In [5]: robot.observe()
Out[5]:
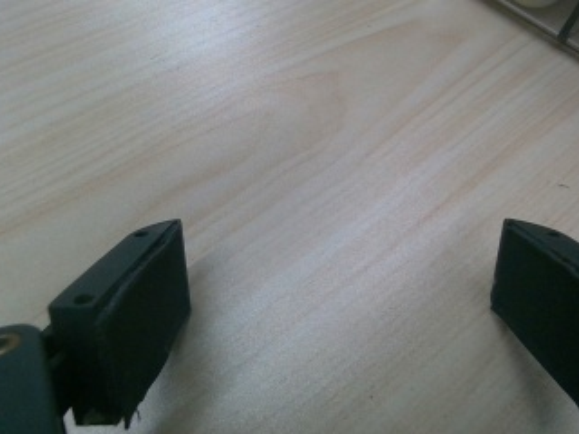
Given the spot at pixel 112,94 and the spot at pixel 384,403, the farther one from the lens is the spot at pixel 112,94.
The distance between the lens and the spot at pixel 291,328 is 103 mm.
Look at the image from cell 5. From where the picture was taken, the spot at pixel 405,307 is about 104 mm away.
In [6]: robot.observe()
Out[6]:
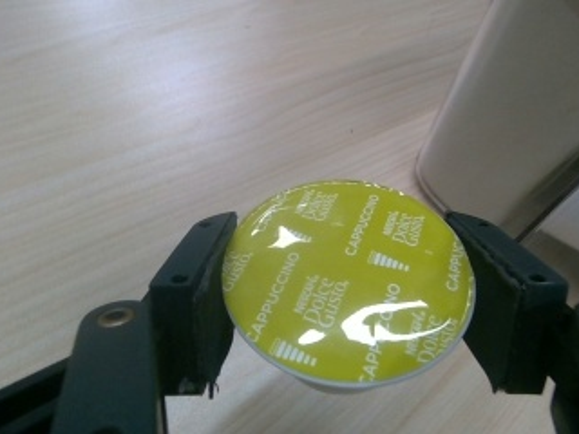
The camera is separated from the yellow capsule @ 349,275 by 77 mm.
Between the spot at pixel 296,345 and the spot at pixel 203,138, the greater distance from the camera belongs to the spot at pixel 203,138.
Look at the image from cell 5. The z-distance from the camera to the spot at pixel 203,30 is 161 mm.
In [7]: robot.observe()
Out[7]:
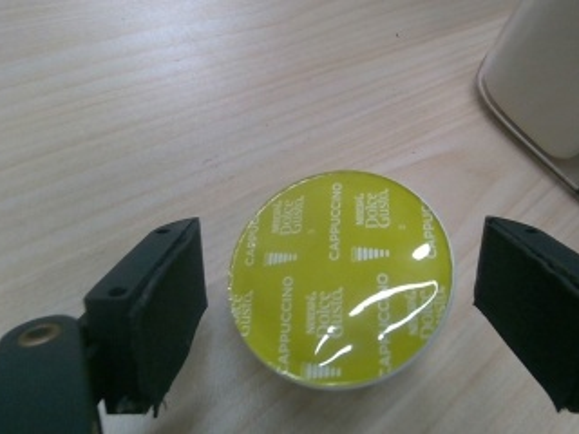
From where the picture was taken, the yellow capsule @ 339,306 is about 87 mm away.
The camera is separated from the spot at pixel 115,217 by 131 mm.
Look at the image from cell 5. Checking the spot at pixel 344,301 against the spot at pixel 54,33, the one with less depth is the spot at pixel 344,301.
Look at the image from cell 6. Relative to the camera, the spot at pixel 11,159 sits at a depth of 210 mm.
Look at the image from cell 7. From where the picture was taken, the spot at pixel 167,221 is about 133 mm away.
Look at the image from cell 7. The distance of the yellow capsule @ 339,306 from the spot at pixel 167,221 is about 72 mm.
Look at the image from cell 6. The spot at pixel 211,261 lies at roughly 78 mm from the camera.
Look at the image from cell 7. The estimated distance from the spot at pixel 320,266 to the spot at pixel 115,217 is 76 mm.
